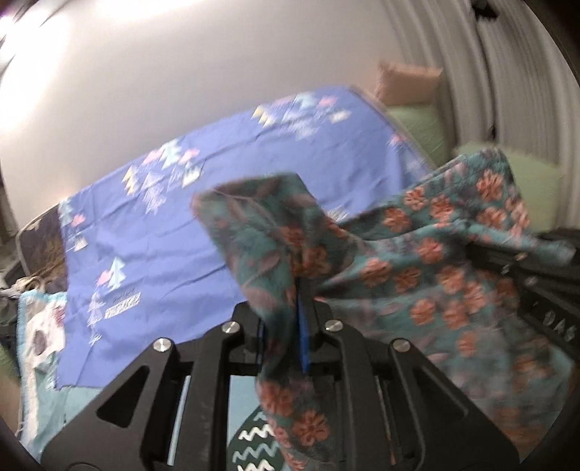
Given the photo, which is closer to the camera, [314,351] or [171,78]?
[314,351]

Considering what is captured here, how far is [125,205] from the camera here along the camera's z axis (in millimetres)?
712

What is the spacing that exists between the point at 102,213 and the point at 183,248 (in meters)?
0.496

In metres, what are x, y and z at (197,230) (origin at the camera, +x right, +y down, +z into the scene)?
(-0.241, 0.005, 0.608)

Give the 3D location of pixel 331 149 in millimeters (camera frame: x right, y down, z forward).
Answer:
(178, -274, 724)

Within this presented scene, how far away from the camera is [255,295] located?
8.2 centimetres

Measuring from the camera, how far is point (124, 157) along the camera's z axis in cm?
79.1

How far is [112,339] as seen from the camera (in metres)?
0.414

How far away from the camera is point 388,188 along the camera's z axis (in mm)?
630

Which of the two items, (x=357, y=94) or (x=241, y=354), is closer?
(x=241, y=354)

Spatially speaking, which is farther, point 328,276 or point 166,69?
point 166,69

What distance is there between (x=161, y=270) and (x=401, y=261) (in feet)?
1.933

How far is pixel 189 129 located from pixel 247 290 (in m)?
0.959

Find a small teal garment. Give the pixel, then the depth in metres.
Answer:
(417, 254), 0.139 metres

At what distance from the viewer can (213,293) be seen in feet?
1.537

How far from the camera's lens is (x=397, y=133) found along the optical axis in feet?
2.435

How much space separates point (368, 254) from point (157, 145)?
3.241ft

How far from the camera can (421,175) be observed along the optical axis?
658 mm
